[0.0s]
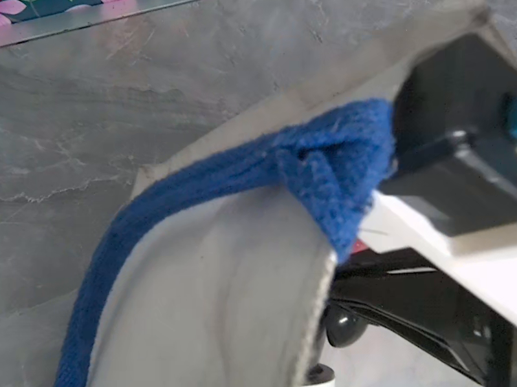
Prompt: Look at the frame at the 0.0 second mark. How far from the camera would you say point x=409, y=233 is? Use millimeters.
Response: About 102 mm

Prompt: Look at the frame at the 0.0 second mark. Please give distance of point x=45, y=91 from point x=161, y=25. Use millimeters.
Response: About 131 mm

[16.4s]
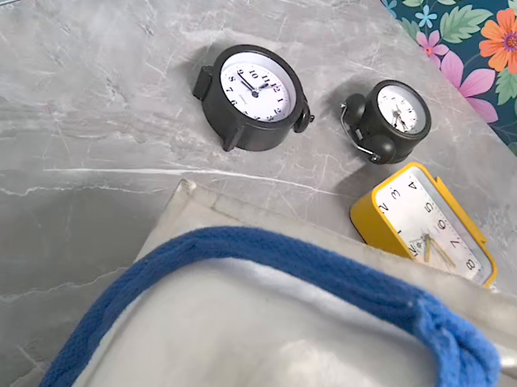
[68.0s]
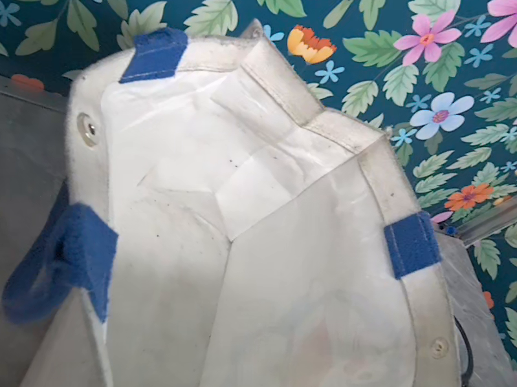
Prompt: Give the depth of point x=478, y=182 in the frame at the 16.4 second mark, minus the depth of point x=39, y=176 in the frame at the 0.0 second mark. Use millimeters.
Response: 218 mm

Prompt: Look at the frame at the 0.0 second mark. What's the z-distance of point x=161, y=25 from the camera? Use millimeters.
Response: About 444 mm

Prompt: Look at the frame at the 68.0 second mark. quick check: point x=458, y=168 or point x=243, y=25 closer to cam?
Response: Point x=243, y=25

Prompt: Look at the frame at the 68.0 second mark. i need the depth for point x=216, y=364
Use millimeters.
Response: About 410 mm

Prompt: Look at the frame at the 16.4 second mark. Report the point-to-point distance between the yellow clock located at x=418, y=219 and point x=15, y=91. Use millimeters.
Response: About 413 mm

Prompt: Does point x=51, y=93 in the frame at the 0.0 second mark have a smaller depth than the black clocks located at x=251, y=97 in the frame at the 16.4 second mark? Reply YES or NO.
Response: YES

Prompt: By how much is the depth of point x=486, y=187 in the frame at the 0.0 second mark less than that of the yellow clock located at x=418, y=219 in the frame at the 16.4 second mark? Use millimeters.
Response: 365 mm

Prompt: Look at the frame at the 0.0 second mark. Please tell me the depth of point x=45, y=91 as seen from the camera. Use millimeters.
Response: About 390 mm

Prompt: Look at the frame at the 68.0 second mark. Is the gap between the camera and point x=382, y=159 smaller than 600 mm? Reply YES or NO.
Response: YES

